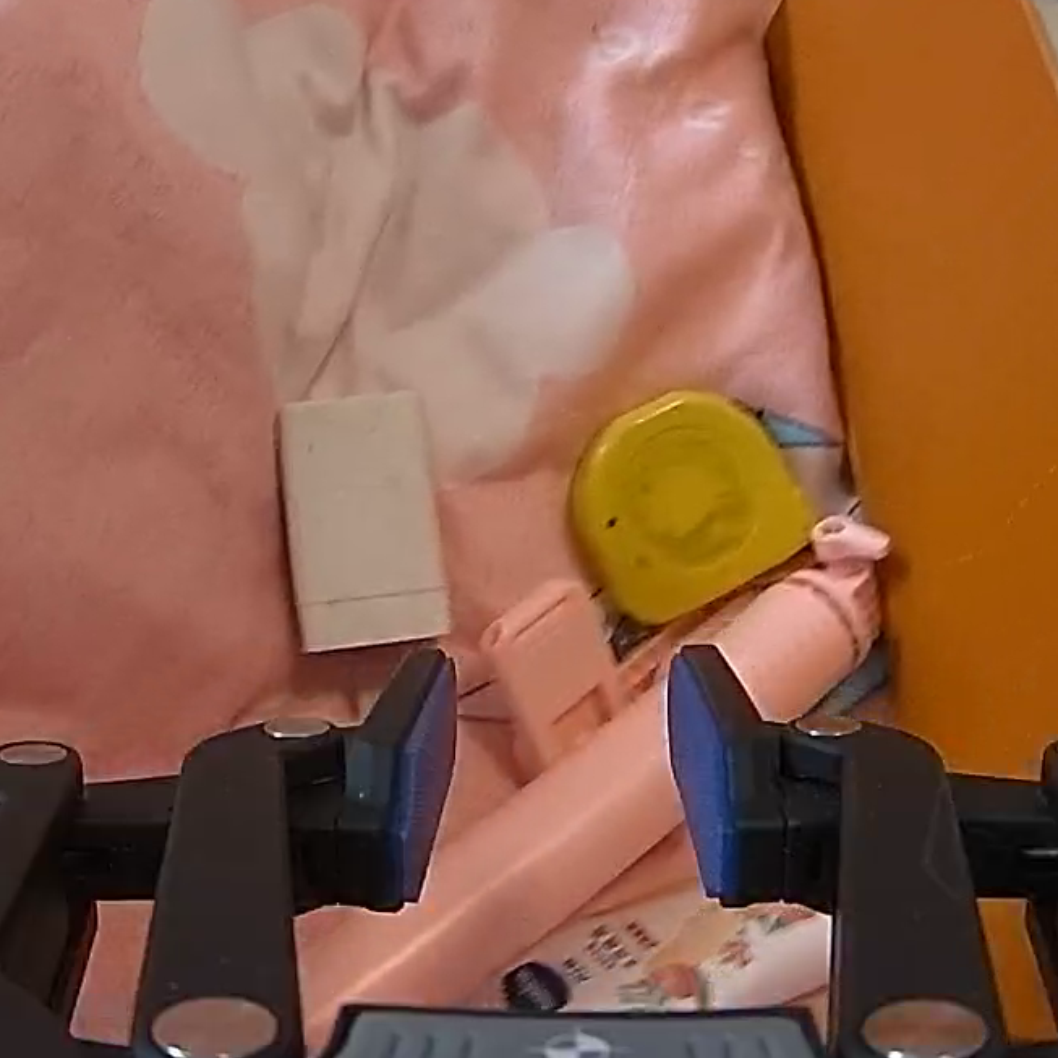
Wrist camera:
Prompt: Looking at this photo directly, which side of the picture is the orange box at (x=1023, y=345) on, left or right?
Response: Right

Prompt: If the frame were rotated by one half-turn, where would the yellow tape measure sit relative to the white block at (x=362, y=524), left or right?
Response: Left

Prompt: If someone said the white block at (x=362, y=524) is to the right of the yellow tape measure in this photo, would they be wrong?
Response: Yes

Prompt: If a hand at the photo's centre reaches for the orange box at (x=1023, y=345), does it go left or right?
Response: Right

